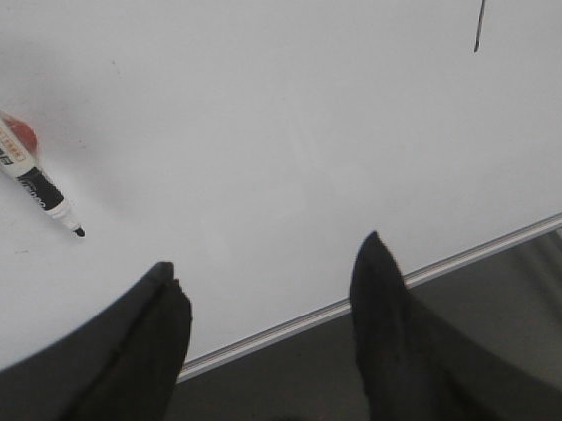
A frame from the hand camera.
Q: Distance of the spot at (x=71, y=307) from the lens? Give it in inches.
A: Approx. 14.4 in
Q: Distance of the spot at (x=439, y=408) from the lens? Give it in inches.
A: Approx. 3.0 in
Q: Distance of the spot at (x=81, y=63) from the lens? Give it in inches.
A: Approx. 11.4 in
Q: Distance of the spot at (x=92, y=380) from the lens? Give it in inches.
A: Approx. 2.8 in
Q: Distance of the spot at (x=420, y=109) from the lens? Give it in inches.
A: Approx. 15.2 in
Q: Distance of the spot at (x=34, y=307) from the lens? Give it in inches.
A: Approx. 14.0 in
